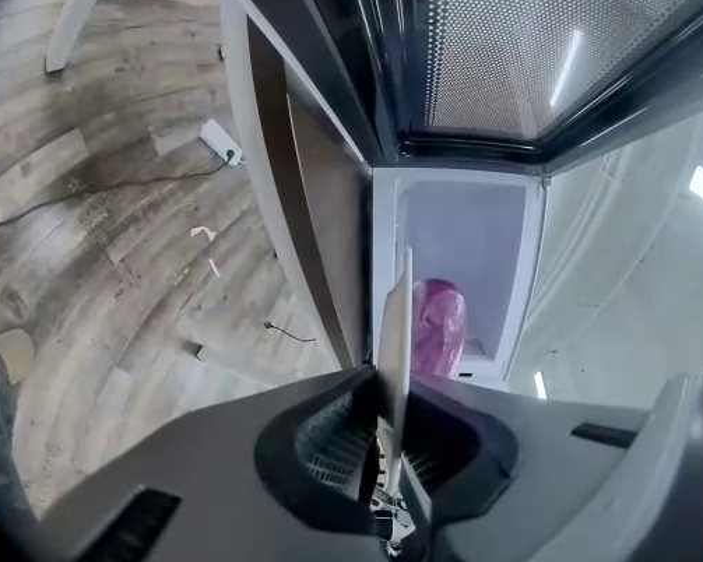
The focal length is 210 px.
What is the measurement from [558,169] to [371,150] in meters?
0.21

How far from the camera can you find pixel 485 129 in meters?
0.14

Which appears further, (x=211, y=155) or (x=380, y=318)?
(x=211, y=155)

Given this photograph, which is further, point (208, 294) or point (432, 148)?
point (208, 294)

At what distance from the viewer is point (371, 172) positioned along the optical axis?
24.6 centimetres

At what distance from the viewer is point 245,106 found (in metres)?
0.12

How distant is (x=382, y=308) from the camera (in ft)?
1.02

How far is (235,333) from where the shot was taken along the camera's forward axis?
1.01 m

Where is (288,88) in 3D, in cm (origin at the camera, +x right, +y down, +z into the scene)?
(-4.3, -11.4, 9.8)

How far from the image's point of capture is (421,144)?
0.18 m

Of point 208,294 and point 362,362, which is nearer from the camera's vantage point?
point 362,362

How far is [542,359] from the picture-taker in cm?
268.0

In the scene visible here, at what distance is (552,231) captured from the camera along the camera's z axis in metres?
1.94

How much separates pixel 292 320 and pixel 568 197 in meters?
3.18

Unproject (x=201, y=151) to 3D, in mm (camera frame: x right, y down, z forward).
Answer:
(-615, -488, 679)

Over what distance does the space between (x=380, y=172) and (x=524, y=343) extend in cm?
449.4

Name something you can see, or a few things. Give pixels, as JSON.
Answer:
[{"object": "eggplant", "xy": [436, 330]}]

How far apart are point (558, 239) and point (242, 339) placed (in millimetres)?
3524
